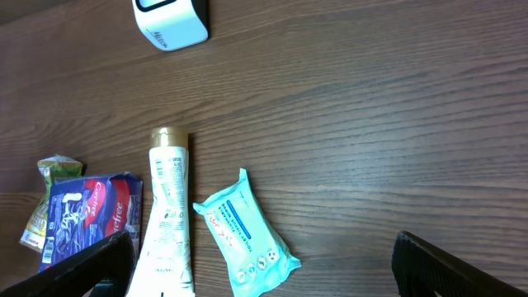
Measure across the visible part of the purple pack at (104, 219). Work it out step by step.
Real size ≈ 11.7 cm
Opposite edges: (48, 225), (140, 216)
Apparent size = √((140 − 48)² + (225 − 216)²) = 92 px
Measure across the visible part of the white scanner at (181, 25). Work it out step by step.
Real size ≈ 9.3 cm
Opposite edges: (139, 25), (206, 25)
Apparent size = 206 − 139 = 67 px
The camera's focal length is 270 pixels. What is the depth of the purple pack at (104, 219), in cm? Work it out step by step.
Distance from the camera = focal length × real size / apparent size = 270 × 11.7 / 92 = 34.3 cm
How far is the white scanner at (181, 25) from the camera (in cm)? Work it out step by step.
Distance from the camera = focal length × real size / apparent size = 270 × 9.3 / 67 = 37.5 cm
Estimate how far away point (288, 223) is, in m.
0.305
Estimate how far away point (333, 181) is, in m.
0.297
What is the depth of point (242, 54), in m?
0.369
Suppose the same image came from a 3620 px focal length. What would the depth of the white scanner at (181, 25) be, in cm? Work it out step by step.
Distance from the camera = focal length × real size / apparent size = 3620 × 9.3 / 67 = 502.5 cm
